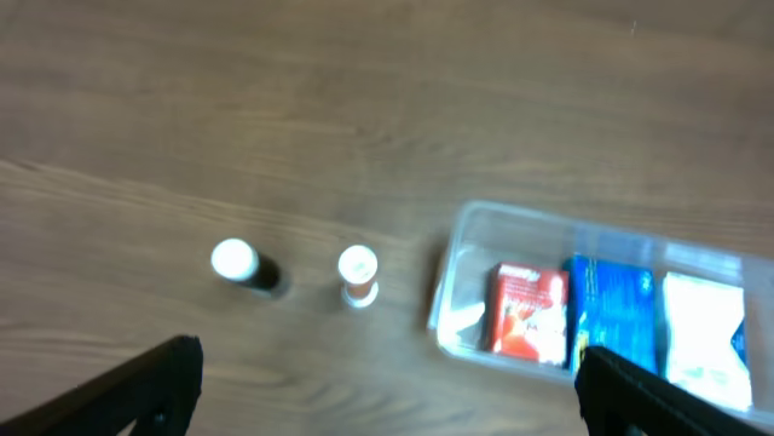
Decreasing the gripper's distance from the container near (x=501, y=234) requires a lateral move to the right.
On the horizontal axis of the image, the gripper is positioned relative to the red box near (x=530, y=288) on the left.
